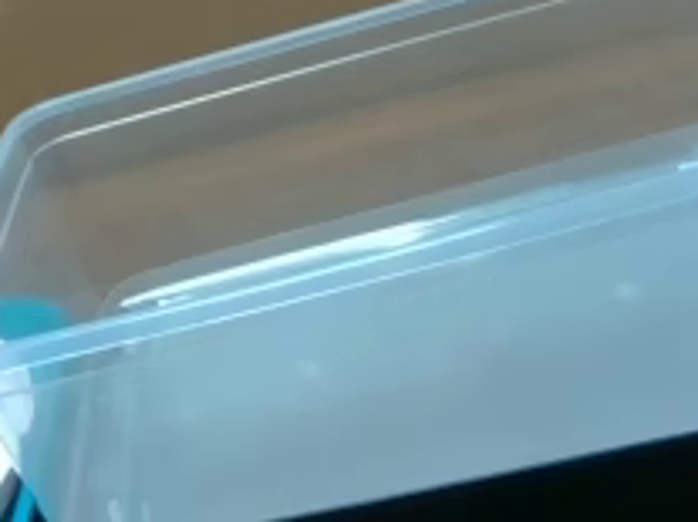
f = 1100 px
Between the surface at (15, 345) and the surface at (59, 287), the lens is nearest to the surface at (15, 345).
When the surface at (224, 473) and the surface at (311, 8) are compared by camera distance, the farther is the surface at (311, 8).
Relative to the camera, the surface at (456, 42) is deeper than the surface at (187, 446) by 14 cm.
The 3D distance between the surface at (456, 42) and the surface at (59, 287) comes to 19 cm.
